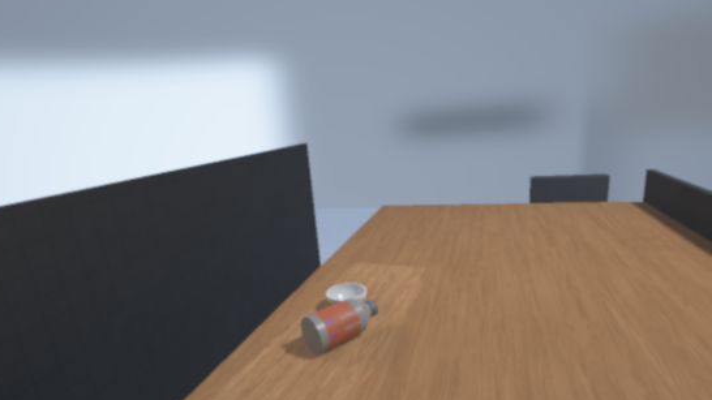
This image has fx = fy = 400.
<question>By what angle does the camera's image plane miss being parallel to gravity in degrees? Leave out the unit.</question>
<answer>12</answer>
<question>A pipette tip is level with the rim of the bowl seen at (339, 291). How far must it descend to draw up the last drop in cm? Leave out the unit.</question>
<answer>3</answer>
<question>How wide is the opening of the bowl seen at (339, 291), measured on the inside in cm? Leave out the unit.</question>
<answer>8</answer>
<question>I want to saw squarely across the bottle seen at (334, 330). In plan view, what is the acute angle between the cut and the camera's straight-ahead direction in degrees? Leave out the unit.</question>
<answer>39</answer>
